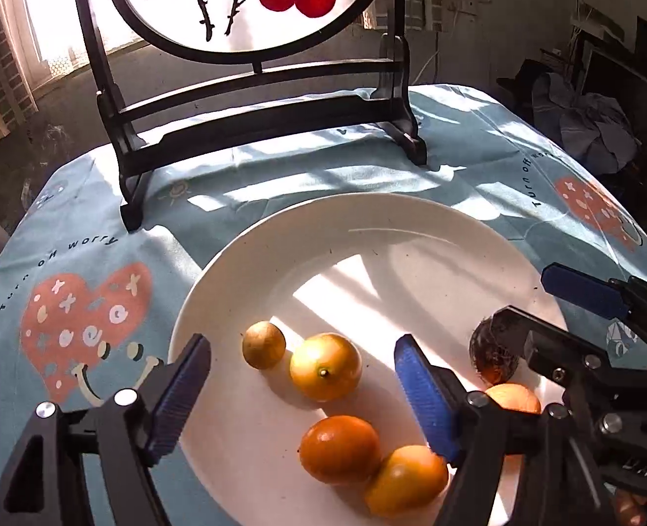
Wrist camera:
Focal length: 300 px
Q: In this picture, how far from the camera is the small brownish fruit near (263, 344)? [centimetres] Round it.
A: 17 centimetres.
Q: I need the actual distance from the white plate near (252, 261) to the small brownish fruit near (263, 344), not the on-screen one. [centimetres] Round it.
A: 7 centimetres.
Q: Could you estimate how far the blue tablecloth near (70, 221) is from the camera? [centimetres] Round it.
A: 29 centimetres.
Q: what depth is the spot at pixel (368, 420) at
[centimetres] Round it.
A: 16 centimetres.
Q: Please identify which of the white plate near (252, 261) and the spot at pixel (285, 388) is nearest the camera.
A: The spot at pixel (285, 388).
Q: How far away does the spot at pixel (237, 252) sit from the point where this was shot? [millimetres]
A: 213 millimetres.
